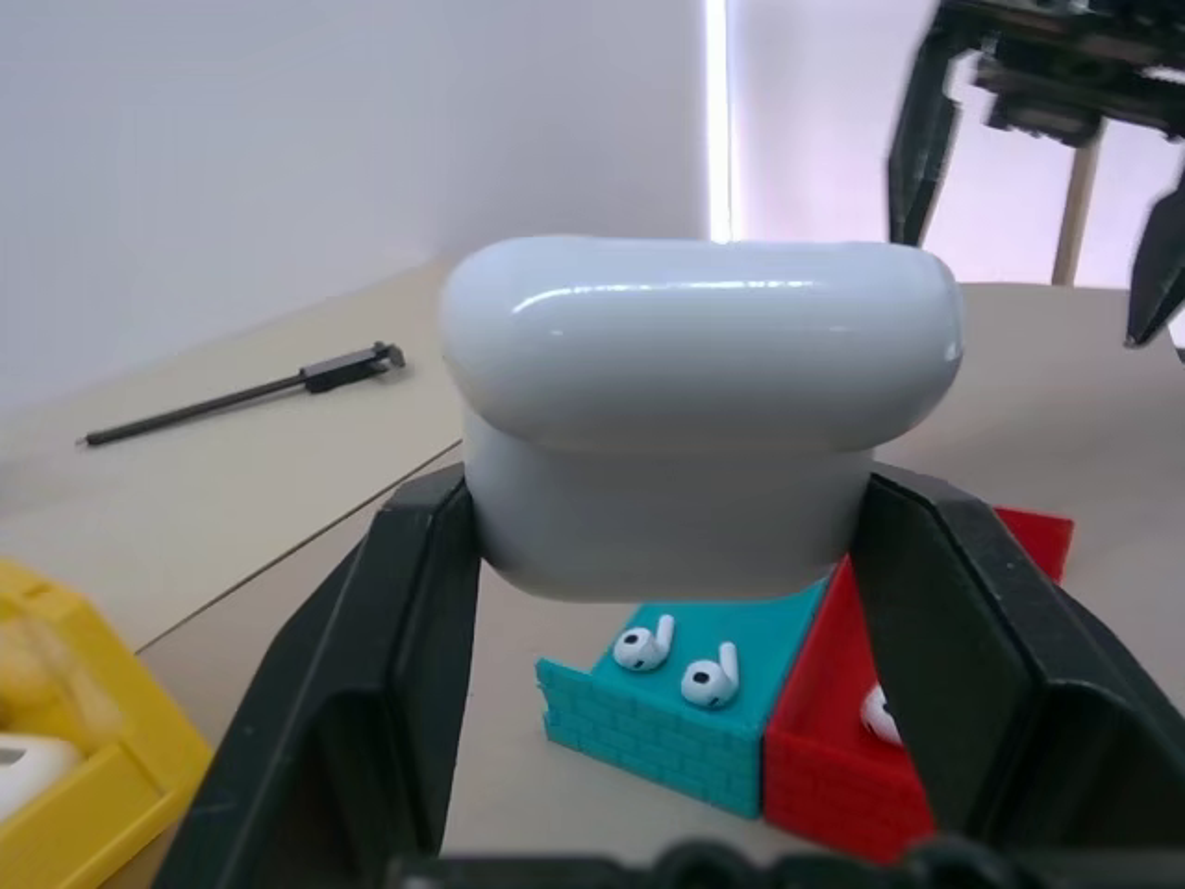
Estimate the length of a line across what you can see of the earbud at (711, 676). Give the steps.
Real size ~ 1.8 cm
Edge pixels: (684, 676), (737, 676)
Apparent size = 737 - 684 = 53 px
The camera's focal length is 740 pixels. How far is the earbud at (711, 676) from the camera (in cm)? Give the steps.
Distance = focal length * real size / apparent size = 740 * 1.8 / 53 = 25.1 cm
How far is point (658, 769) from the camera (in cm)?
21.7
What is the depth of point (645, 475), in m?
0.083
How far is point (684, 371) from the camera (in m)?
0.070
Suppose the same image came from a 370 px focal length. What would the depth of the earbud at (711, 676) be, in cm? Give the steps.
Distance = focal length * real size / apparent size = 370 * 1.8 / 53 = 12.6 cm
